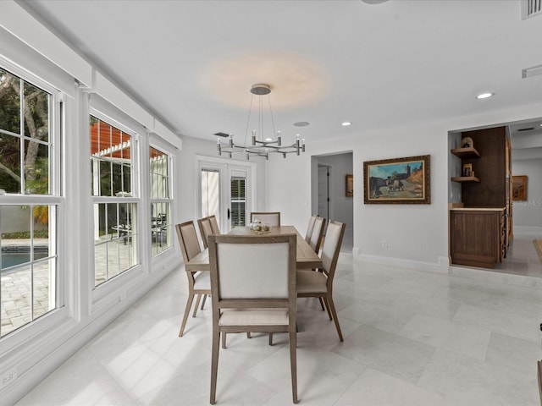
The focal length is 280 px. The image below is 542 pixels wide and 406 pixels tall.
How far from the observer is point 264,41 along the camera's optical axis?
6.89ft

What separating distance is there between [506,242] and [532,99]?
10.8ft

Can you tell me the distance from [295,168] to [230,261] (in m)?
4.75

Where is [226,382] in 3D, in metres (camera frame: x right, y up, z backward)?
(-0.28, -1.15, -1.77)

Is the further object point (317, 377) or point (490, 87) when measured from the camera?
point (490, 87)

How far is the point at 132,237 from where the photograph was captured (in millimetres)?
3369

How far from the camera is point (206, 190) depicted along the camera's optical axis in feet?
18.3

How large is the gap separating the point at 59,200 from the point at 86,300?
853mm

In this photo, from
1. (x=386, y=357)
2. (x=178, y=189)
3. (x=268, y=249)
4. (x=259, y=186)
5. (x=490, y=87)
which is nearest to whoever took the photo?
(x=268, y=249)

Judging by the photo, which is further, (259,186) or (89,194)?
(259,186)

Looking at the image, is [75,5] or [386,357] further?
[386,357]

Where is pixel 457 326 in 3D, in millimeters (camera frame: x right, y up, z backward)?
(1691, -1123, -2514)

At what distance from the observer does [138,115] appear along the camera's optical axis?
3.13 m

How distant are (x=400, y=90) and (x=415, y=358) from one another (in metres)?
2.65

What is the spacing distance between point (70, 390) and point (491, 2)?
3539 millimetres

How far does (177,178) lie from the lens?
484cm

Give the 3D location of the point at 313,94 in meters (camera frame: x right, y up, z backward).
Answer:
(0.49, 1.25, -3.19)

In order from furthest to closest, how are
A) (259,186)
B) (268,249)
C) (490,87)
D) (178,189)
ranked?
1. (259,186)
2. (178,189)
3. (490,87)
4. (268,249)

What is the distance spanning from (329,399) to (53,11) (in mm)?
2960

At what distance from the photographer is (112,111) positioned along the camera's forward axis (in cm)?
274

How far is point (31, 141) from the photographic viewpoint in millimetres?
1898

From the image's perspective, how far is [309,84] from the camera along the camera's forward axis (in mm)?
2896

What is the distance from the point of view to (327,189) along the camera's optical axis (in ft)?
26.4
